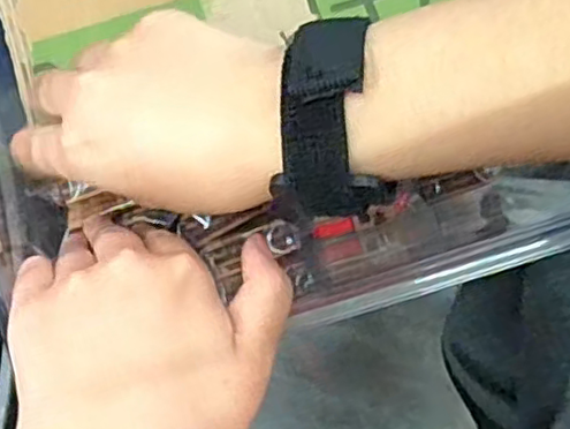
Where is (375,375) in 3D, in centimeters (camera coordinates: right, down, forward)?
(8.6, 15.4, 71.9)

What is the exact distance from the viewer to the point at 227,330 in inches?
9.19

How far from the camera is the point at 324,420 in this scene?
712 millimetres

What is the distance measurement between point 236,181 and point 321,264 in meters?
0.12

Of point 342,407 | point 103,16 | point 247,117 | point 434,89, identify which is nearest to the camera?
point 434,89

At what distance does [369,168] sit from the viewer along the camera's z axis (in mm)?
216

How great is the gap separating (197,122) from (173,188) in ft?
0.08

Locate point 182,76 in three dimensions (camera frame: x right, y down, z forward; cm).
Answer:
(-3.4, -4.6, 23.9)

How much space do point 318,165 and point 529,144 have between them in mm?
58

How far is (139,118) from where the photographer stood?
0.24 metres

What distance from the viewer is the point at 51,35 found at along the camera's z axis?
0.33m

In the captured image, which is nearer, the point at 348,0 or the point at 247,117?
the point at 247,117

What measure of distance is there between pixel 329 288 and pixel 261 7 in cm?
13.3

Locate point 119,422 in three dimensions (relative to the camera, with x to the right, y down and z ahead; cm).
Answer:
(-4.6, 5.8, 20.2)

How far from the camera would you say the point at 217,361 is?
22.3 cm

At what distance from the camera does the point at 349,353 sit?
2.357 ft

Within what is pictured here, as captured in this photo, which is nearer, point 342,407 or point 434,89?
point 434,89

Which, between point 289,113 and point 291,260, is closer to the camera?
point 289,113

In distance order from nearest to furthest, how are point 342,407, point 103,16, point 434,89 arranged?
point 434,89
point 103,16
point 342,407

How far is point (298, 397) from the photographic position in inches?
28.08

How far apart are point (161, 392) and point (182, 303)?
3.1cm

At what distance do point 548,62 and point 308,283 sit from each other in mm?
173

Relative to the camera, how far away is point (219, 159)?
233mm
